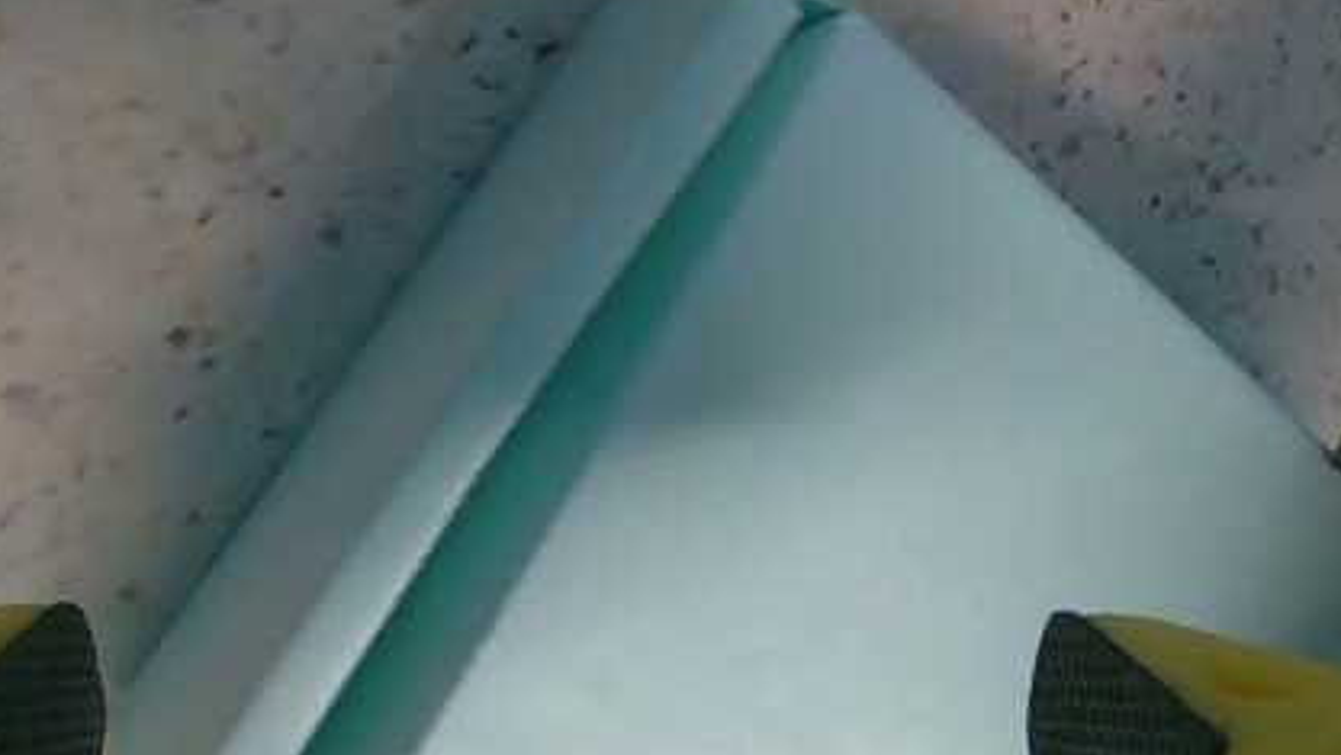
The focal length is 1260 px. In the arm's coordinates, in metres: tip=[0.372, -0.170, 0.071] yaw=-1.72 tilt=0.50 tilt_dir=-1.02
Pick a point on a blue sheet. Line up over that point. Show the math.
Blue sheet: at (805, 573)
Where the gripper would land: (502, 599)
Gap right in the image ≈ 0.031 m
Gap up in the image ≈ -0.003 m
Image right, in the arm's axes = (cos(yaw), sin(yaw)) = (cos(-1.72), sin(-1.72)) = (-0.149, -0.989)
Image up, in the arm's axes = (-sin(yaw), cos(yaw)) = (0.989, -0.149)
Move = gap right · image right + gap up · image up = 0.031 · (-0.149, -0.989) + (-0.003) · (0.989, -0.149) = (-0.008, -0.030) m
New position = tip + move = (0.372, -0.170) + (-0.008, -0.030) = (0.364, -0.200) m
Distance to move = √((-0.008)² + (-0.030)²) = 0.031 m
Lined up before moving (within 0.02 m)? 0.031 ≥ 0.02, so no
